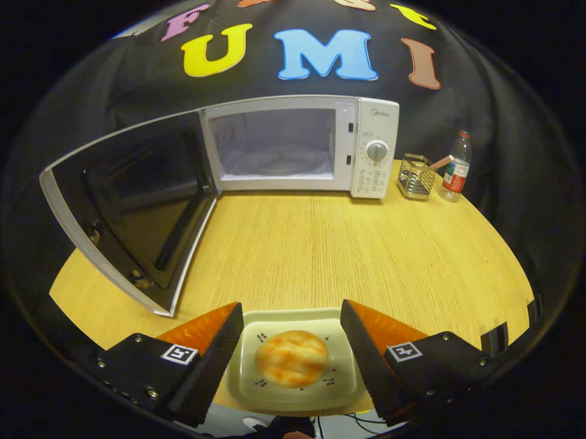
Q1. Straight-line distance, the wooden table at [336, 244] to the plastic bottle at [456, 166]?
A1. 39.1 centimeters

Q2. Straight-line distance, the white microwave at [373, 149] to the cream square plate at [287, 315]?
A2. 33.7 centimeters

Q3. Straight-line distance, the spot at [238, 174] to the spot at [442, 200]?
A3. 50.8 centimeters

Q4. Straight-line distance, the spot at [414, 213] to the spot at [152, 159]?
A4. 48.2 centimeters

Q5. Straight-line distance, the spot at [232, 289] to the spot at [126, 272]?
A5. 15.1 centimeters

Q6. In this picture, how far from the camera is the plastic bottle at [456, 166]?
A6. 35.0 centimeters

Q7. Which of the wooden table at [336, 244] or the cream square plate at [287, 315] is the shorter distance from the camera?
A7. the cream square plate

